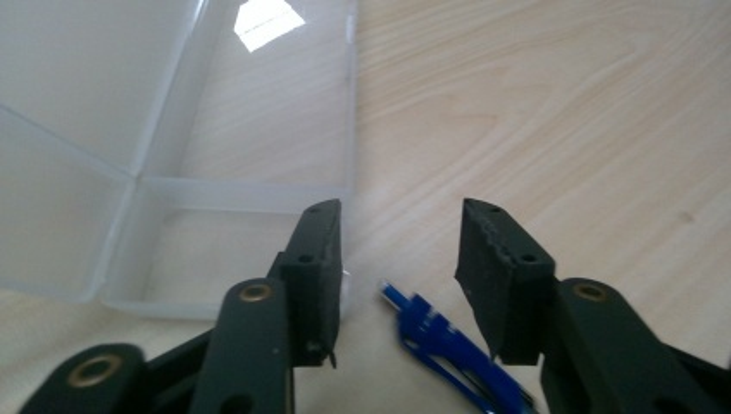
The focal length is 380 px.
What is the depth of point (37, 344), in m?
0.116
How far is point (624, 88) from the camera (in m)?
0.199
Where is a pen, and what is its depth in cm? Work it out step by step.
Location: (440, 340)
Edges: (437, 372), (467, 338)
Span in pixels = sqrt((467 - 437)^2 + (372 - 338)^2) = 45 px
Real span: about 1.5 cm
Distance from the camera = focal length * real span / span in pixels = 380 * 1.5 / 45 = 12.7 cm
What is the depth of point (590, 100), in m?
0.192
